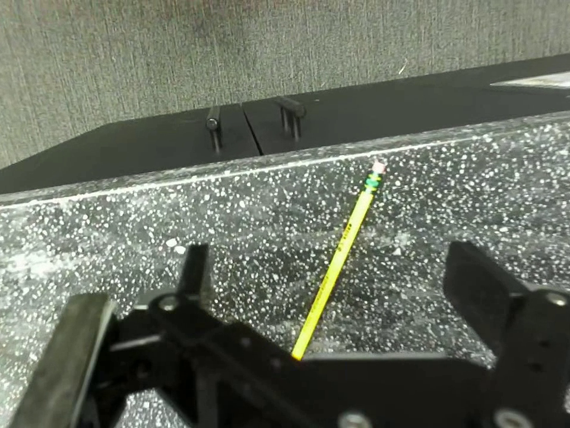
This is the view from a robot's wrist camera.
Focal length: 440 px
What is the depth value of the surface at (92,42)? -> about 40.2 inches
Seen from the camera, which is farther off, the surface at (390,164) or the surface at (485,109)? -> the surface at (485,109)
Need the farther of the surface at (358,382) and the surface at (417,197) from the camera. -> the surface at (417,197)
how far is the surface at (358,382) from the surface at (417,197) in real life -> about 8.0 inches
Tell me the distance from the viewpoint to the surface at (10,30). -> about 39.1 inches
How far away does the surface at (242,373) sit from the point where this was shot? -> about 3.3 inches
